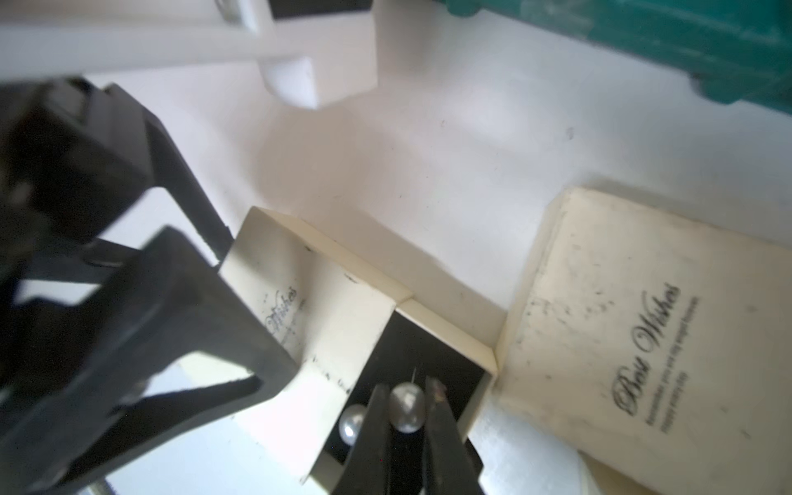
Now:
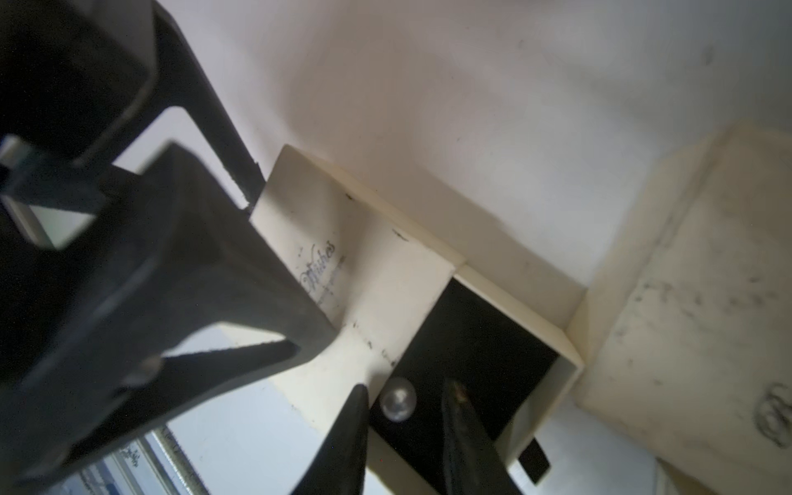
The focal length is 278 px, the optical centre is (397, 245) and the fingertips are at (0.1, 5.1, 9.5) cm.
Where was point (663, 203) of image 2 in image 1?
[542, 241]
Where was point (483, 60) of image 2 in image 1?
[415, 134]
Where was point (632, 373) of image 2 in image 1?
[530, 372]
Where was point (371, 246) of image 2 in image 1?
[326, 290]
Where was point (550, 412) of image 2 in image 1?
[477, 415]
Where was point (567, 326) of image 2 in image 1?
[495, 344]
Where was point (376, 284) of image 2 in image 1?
[331, 321]
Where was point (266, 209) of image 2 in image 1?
[234, 263]
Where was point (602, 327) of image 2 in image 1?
[510, 340]
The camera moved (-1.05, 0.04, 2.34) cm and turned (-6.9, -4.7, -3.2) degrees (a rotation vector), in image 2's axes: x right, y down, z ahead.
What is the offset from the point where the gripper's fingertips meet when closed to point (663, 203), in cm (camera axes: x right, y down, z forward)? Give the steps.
Match in image 1: (542, 241)
Lens distortion: small
Without the rotation = (542, 241) rotated by (6.9, 4.7, 3.2) degrees = (575, 216)
Shift in x = 575 - 663 = -88 px
Pixels from centre = 575 - 397 = 178 px
Depth = (focal length · move right - pixels from centre · move ahead) / shift = (278 · (-1.05) - 178 · 2.34) / (-88) = (-291.9 - 416.52) / (-88) = -708.42 / (-88) = 8.1 cm
Right of the camera = (x - centre x) · depth / focal length = (663 - 397) · 8.1 / 278 = 7.8 cm
Down from the camera = (y - centre y) · depth / focal length = (203 - 245) · 8.1 / 278 = -1.2 cm
From the fingertips = (right, down, depth) - fingertips = (7.8, -1.2, 8.1) - (0.1, 5.1, 9.5) = (7.7, -6.3, -1.4) cm
Would closing now pinch that exact spot? no
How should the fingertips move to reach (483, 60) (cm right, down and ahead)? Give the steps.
Match in image 1: (415, 134)
Lens distortion: small
Without the rotation = (415, 134) rotated by (6.9, 4.7, 3.2) degrees = (447, 94)
Shift in x = 447 - 483 = -36 px
Pixels from centre = 447 - 397 = 50 px
Depth = (focal length · move right - pixels from centre · move ahead) / shift = (278 · (-1.05) - 50 · 2.34) / (-36) = (-291.9 - 117) / (-36) = -408.9 / (-36) = 11.4 cm
Right of the camera ≈ 3.5 cm
Down from the camera ≈ -7.1 cm
From the fingertips = (right, down, depth) - fingertips = (3.5, -7.1, 11.4) - (0.1, 5.1, 9.5) = (3.4, -12.2, 1.9) cm
Would closing now pinch that exact spot? no
